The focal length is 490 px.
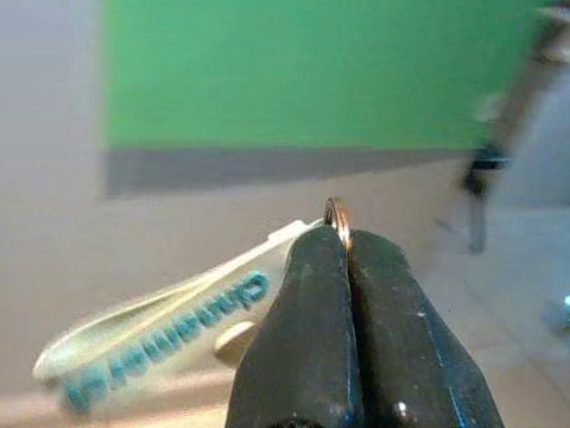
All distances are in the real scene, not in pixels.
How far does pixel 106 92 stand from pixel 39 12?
98 mm

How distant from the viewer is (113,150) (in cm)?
59.5

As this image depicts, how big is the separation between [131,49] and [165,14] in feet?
0.174

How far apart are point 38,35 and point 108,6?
0.255 feet

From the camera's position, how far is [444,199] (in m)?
0.851

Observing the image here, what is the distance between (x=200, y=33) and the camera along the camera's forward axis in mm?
540

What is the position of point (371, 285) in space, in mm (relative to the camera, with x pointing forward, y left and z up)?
(72, -13, -11)

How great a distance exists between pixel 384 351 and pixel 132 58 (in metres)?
0.540

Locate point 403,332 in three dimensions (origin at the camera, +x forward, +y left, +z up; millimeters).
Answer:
(63, -15, -16)

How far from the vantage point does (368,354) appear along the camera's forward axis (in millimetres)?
62

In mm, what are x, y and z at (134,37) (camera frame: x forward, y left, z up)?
(522, 162, 189)

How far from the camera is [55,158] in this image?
581 millimetres

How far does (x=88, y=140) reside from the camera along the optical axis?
578 millimetres

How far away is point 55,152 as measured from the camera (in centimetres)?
57.7

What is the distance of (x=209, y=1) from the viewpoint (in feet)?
1.719

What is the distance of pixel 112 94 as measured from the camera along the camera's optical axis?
0.549 m
